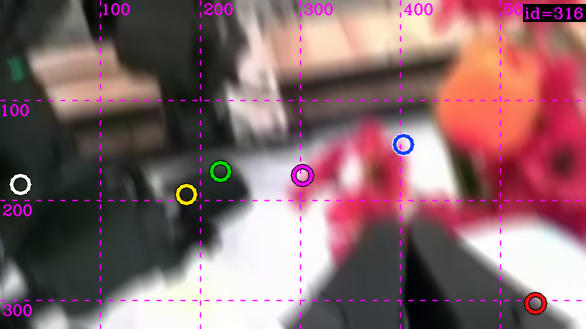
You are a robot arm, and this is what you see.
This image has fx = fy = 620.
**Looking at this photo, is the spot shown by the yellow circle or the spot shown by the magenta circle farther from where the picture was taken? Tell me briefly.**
The spot shown by the magenta circle, it's more distant.

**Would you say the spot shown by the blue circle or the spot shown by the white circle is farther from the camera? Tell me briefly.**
The spot shown by the blue circle is further away.

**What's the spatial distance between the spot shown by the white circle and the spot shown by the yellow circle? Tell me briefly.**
Roughly 8.7 cm in a straight line.

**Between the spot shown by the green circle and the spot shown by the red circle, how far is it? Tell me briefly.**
29.4 cm

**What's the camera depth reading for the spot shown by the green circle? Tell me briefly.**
About 35.6 cm from the camera.

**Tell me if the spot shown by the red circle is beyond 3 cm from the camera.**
Yes.

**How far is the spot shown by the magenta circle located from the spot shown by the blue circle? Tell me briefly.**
Roughly 10.5 cm in a straight line.

